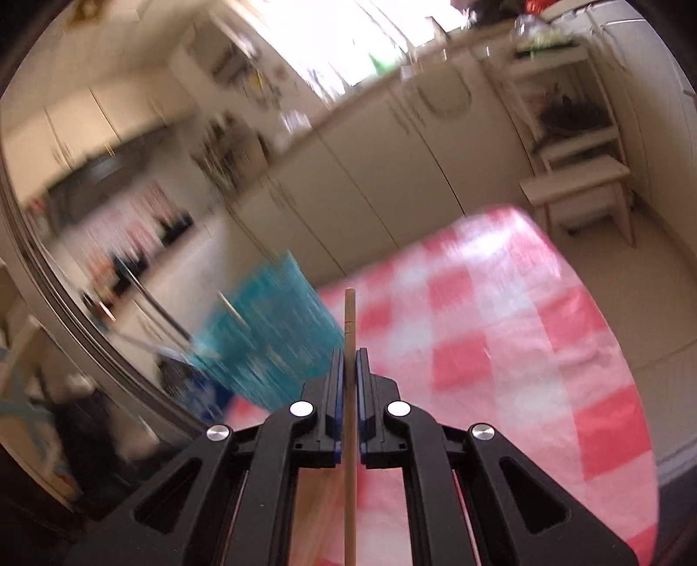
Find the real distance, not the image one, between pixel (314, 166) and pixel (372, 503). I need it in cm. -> Approximately 124.1 cm
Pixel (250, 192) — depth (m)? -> Approximately 1.328 m
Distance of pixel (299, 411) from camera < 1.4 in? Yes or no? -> No
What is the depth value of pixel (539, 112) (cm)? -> Approximately 60.9 cm
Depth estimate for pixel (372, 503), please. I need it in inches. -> Approximately 6.5 in
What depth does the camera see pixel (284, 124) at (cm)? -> Approximately 121.2 cm
